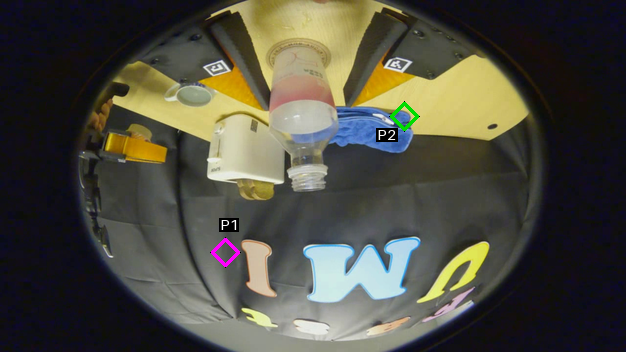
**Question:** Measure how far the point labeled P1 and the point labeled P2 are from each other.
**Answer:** That's roughly 72.3 cm.

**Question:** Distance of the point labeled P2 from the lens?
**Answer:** Maybe 31.5 cm.

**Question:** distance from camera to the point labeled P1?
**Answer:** It's 42.1 cm away.

